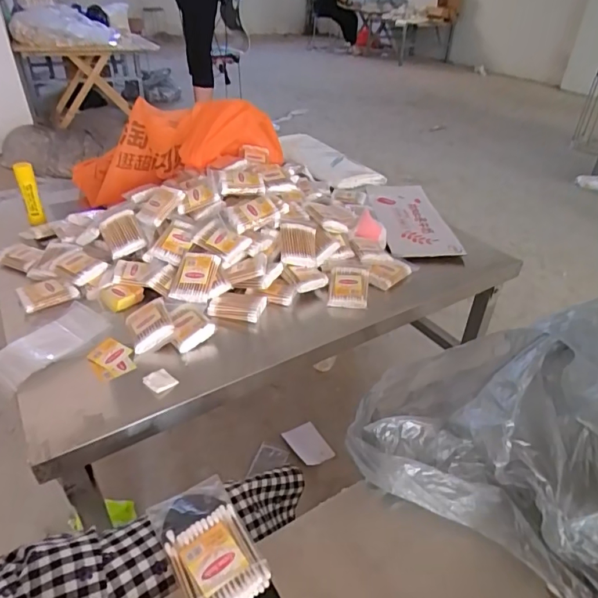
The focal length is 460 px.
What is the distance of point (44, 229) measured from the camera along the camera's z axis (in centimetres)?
82.2

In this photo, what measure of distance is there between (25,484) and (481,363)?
1000 mm

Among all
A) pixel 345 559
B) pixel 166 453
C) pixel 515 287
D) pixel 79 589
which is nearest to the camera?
pixel 79 589

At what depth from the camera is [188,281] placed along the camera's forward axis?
25.77 inches

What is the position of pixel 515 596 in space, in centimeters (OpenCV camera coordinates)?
(16.6, 22.8, 35.2)

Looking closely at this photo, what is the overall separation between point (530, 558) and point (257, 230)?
1.798 feet

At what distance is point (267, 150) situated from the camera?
2.884 feet

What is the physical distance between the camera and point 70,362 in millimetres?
569

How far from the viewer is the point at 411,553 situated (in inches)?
15.19

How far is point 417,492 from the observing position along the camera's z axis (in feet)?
1.318

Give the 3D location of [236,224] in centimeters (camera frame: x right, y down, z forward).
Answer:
(-9.6, -11.2, 69.8)

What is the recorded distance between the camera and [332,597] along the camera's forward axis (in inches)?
14.29

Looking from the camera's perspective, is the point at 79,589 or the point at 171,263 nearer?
the point at 79,589

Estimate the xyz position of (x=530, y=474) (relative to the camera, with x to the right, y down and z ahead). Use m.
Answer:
(0.192, 0.145, 0.380)

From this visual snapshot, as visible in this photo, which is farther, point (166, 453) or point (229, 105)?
point (166, 453)

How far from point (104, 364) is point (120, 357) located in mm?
20

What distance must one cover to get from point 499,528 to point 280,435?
0.724m

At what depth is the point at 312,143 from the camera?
1.246 m

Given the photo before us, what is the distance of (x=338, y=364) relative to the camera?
1.249 meters

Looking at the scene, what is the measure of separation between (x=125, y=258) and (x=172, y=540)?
473 mm

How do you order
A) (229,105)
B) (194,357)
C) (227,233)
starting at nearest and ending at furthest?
(194,357), (227,233), (229,105)

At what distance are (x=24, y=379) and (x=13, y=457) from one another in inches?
25.17

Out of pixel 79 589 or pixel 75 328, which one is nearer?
pixel 79 589
